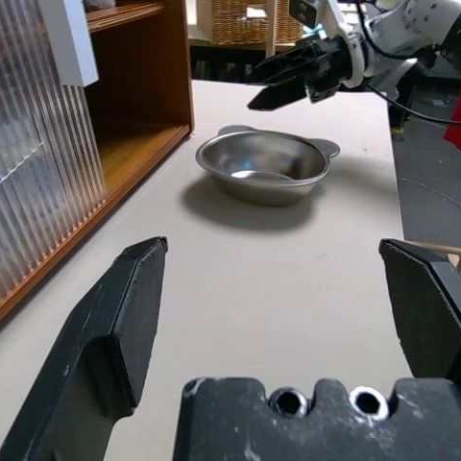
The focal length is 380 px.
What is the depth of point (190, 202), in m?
0.40
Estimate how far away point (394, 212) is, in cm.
38.5
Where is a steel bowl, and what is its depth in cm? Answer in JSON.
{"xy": [263, 163], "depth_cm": 44.6}
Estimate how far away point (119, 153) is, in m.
0.44
